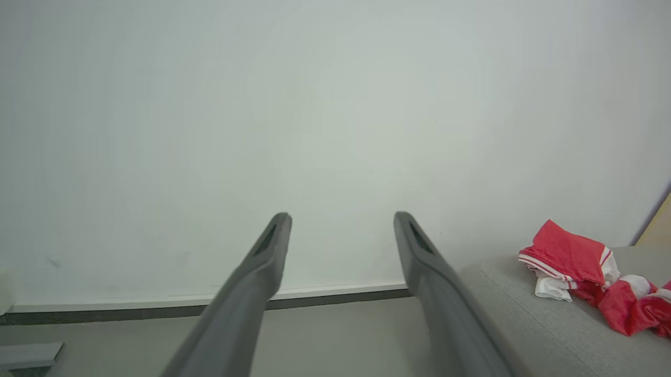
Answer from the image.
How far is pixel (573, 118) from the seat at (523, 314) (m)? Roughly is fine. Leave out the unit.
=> 0.69
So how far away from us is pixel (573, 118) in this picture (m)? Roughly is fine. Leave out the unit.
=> 0.77
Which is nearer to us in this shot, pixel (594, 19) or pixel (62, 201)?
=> pixel (62, 201)
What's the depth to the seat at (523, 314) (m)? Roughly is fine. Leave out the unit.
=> 0.46
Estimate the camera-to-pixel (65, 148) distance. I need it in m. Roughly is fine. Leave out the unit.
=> 0.45
